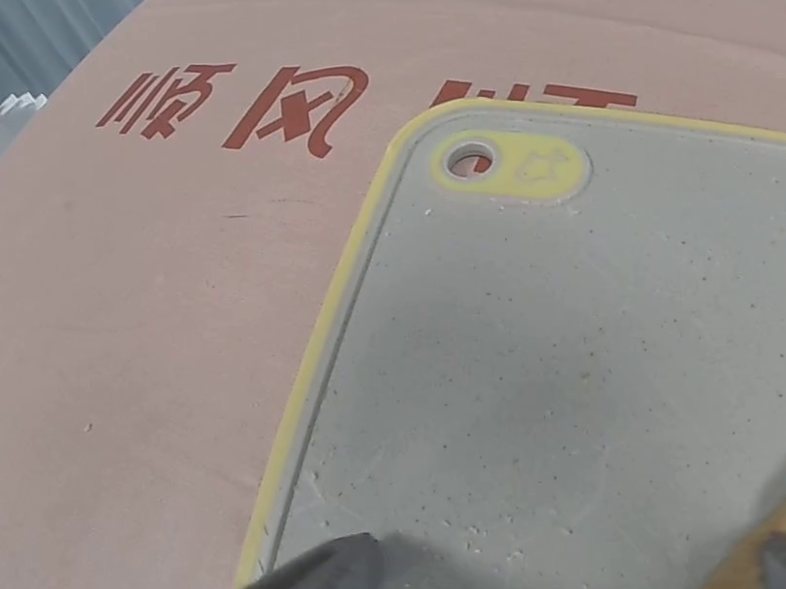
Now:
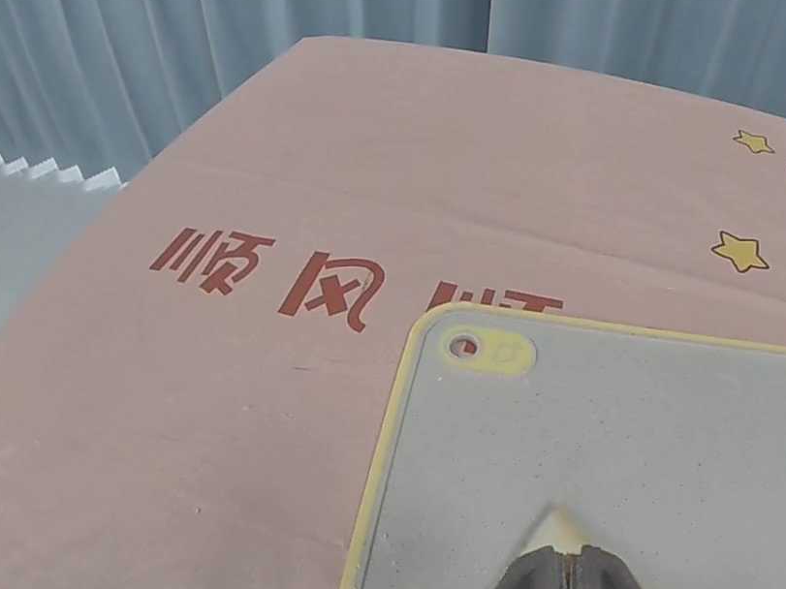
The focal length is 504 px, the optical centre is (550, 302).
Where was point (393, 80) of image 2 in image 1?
out of view
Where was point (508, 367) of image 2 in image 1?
[541, 189]
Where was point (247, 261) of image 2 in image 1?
[199, 94]
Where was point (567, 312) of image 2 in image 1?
[645, 109]
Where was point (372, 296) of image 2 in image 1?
[347, 110]
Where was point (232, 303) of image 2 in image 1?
[171, 147]
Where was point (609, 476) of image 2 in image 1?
[719, 375]
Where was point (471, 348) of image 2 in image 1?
[483, 163]
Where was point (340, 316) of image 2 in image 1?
[300, 140]
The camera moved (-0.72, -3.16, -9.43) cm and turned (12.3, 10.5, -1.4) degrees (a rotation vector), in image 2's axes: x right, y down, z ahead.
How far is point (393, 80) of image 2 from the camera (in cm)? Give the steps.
Match in image 1: out of view, so can't triangulate
Depth ~ 40.9 cm
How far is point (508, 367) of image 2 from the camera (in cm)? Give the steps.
Match in image 1: (541, 189)
Lens distortion: small
Corrected for the turn = (541, 189) rotated by (-12.3, -10.5, 1.4) degrees = (450, 297)
Shift in y = 297 - 367 = -70 px
Pixels from centre = 297 - 302 = -5 px
Depth = (focal length * move down - pixels from centre * move ahead) / shift = (504 * (-3.16) - (-5) * (-9.43)) / (-70) = (-1592.64 - 47.15) / (-70) = -1639.79 / (-70) = 23.4 cm
